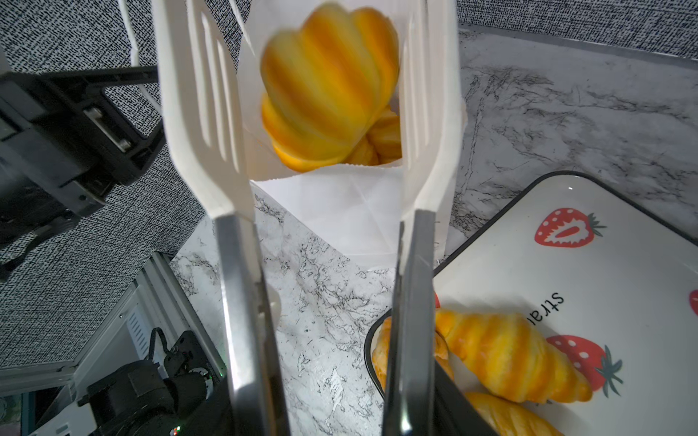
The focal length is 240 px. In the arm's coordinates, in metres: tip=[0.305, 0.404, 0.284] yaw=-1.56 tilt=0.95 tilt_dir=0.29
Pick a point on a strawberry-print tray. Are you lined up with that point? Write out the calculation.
Strawberry-print tray: pixel (575, 259)
Going straight down, the gripper lands at: (416, 339)
Error right in the picture: about 0.190 m
Error up in the picture: about 0.082 m
Picture right, in the arm's axes = (cos(yaw), sin(yaw)) = (cos(-1.56), sin(-1.56)) = (0.011, -1.000)
Picture up, in the arm's axes = (-sin(yaw), cos(yaw)) = (1.000, 0.011)
Move = error right * picture right + error up * picture up = 0.190 * (0.011, -1.000) + 0.082 * (1.000, 0.011) = (0.084, -0.189) m
Target = tip + move = (0.305, 0.404) + (0.084, -0.189) = (0.389, 0.215) m
Distance to move = sqrt(0.084^2 + (-0.189)^2) = 0.207 m
Lined up (within 0.02 m)? 0.207 >= 0.02, so no
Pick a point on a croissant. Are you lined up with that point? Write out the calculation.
Croissant: pixel (520, 367)
Going straight down, the gripper lands at: (416, 339)
Error right in the picture: about 0.100 m
Error up in the picture: about -0.020 m
Picture right, in the arm's axes = (cos(yaw), sin(yaw)) = (cos(-1.56), sin(-1.56)) = (0.011, -1.000)
Picture up, in the arm's axes = (-sin(yaw), cos(yaw)) = (1.000, 0.011)
Move = error right * picture right + error up * picture up = 0.100 * (0.011, -1.000) + (-0.020) * (1.000, 0.011) = (-0.019, -0.100) m
Target = tip + move = (0.305, 0.404) + (-0.019, -0.100) = (0.286, 0.304) m
Distance to move = sqrt((-0.019)^2 + (-0.100)^2) = 0.102 m
Lined up (within 0.02 m)? 0.102 >= 0.02, so no
